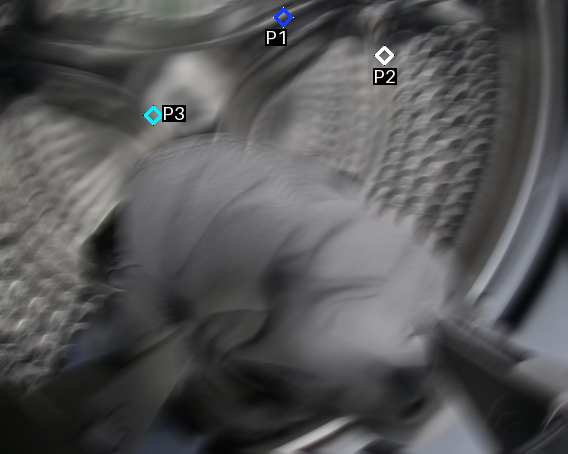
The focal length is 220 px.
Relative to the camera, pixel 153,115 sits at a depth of 16 cm.
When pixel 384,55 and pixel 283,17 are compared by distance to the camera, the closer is pixel 283,17.
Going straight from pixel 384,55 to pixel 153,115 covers 29 cm.
